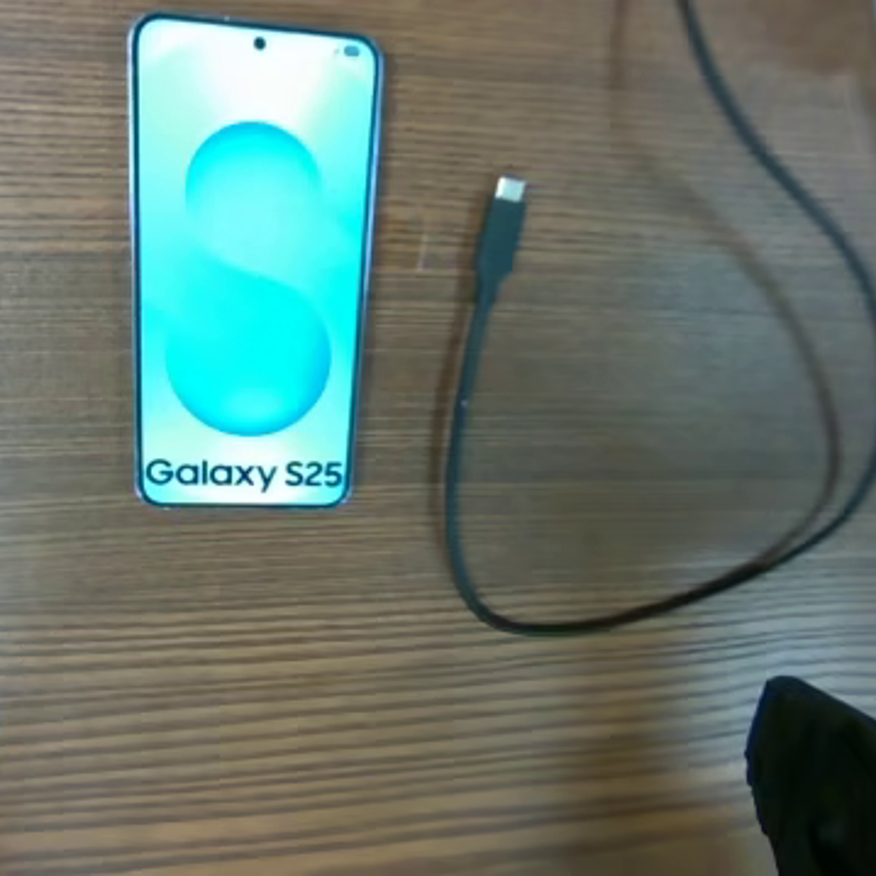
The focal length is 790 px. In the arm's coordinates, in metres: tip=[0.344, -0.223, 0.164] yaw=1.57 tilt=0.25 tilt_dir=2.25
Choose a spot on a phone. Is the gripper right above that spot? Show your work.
Phone: at (254, 93)
Going straight down, the gripper lands at: (272, 392)
Error right in the picture: about -0.003 m
Error up in the picture: about 0.088 m
Picture right, in the arm's axes = (cos(yaw), sin(yaw)) = (cos(1.57), sin(1.57)) = (0.001, 1.000)
Picture up, in the arm's axes = (-sin(yaw), cos(yaw)) = (-1.000, 0.001)
Move = error right * picture right + error up * picture up = -0.003 * (0.001, 1.000) + 0.088 * (-1.000, 0.001) = (-0.088, -0.003) m
Target = tip + move = (0.344, -0.223) + (-0.088, -0.003) = (0.256, -0.226) m
Length of the move = sqrt((-0.088)^2 + (-0.003)^2) = 0.088 m
Lined up (within 0.02 m)? 0.088 >= 0.02, so no
